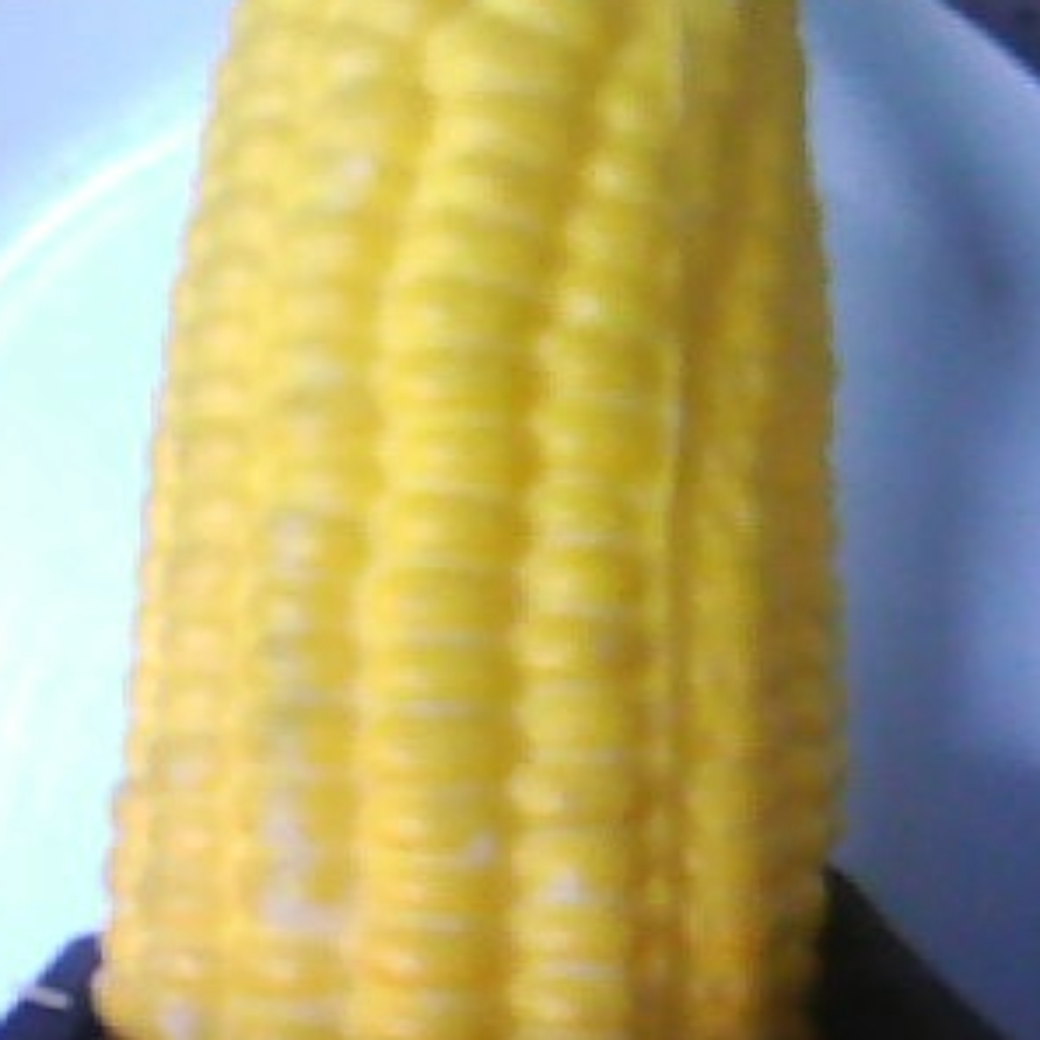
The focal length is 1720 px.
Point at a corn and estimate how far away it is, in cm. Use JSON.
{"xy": [474, 824], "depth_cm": 8.9}
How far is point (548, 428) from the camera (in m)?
0.09
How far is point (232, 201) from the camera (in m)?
0.10
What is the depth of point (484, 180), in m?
0.10
